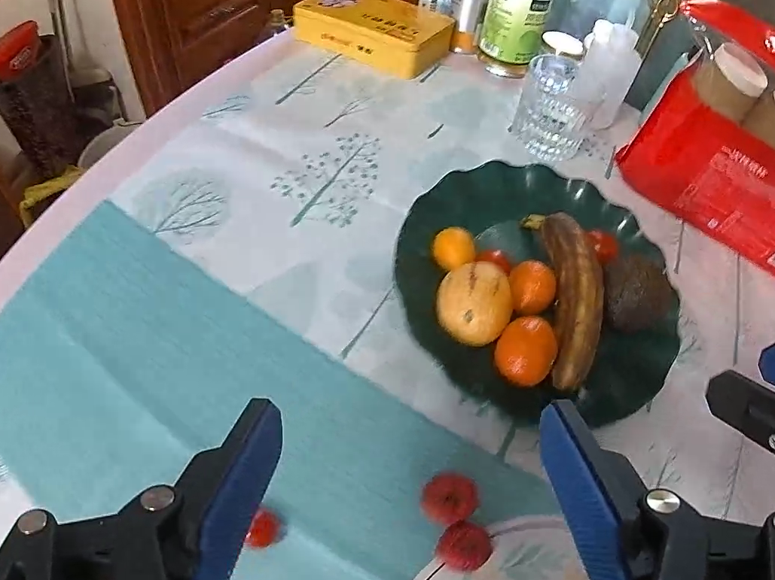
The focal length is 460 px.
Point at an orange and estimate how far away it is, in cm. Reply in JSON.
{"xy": [526, 348], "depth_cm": 29.1}
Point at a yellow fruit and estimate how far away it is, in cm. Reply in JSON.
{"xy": [476, 293], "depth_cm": 29.3}
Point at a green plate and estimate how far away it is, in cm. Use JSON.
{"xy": [489, 198], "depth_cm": 39.3}
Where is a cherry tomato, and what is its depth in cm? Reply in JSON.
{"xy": [605, 239], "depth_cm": 36.5}
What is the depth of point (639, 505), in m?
0.074
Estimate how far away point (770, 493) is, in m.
0.287
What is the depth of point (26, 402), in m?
0.261
